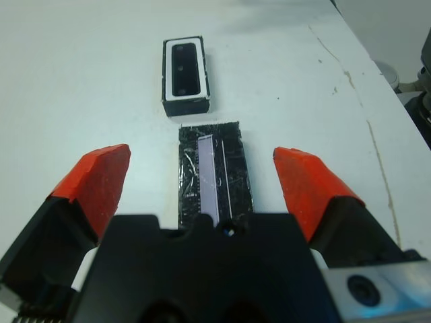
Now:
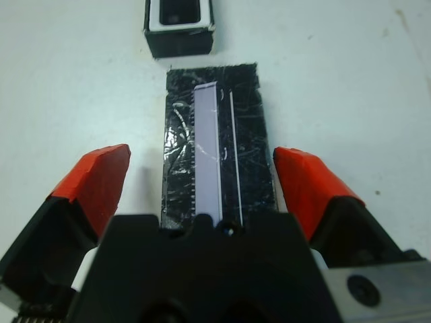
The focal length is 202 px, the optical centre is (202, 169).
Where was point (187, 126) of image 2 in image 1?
[194, 164]
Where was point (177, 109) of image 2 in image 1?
[187, 153]
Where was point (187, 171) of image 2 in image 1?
[195, 195]
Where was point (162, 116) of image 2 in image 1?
[176, 158]
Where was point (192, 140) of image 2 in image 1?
[198, 173]
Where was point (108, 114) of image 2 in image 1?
[135, 158]
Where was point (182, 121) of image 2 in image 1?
[190, 161]
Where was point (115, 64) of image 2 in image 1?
[139, 122]
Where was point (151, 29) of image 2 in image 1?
[167, 99]
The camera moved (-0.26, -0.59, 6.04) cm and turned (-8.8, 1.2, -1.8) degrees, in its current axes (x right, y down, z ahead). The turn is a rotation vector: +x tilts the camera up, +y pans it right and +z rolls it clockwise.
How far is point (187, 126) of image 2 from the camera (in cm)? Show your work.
In image 1: (194, 164)
Lens distortion: small
Without the rotation = (194, 164) rotated by (8.8, -1.2, 1.8) degrees = (190, 132)
Disparity in y = 132 - 126 = 6 px, too small to triangulate
Depth by eye ≈ 12.7 cm
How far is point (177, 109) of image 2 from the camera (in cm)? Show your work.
In image 1: (187, 153)
Lens distortion: small
Without the rotation = (187, 153) rotated by (8.8, -1.2, 1.8) degrees = (183, 121)
Disparity in y = 121 - 109 = 12 px
Pixels from centre = 121 - 169 = -48 px
Depth = (focal length × move down - pixels from centre × move ahead) / disparity = (202 × (-0.59) - (-48) × 6.04) / 12 = (-119.18 - (-289.92)) / 12 = 170.74 / 12 = 14.2 cm
